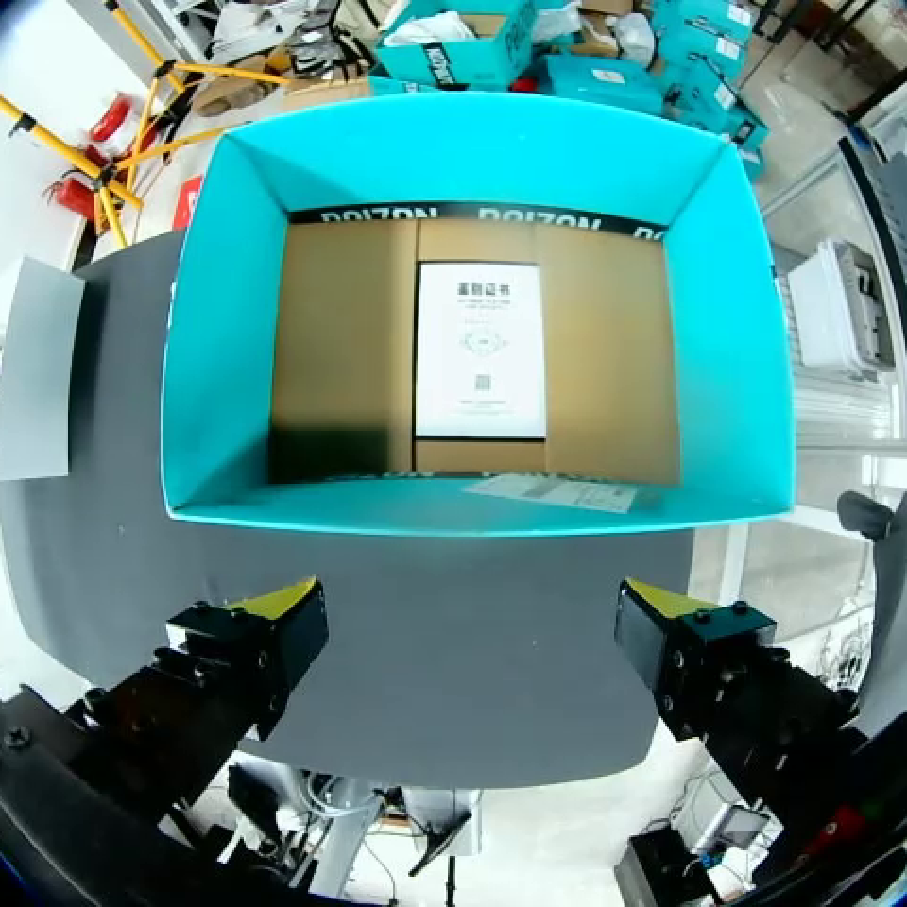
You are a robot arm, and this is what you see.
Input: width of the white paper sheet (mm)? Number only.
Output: 113
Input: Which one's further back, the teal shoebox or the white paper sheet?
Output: white paper sheet
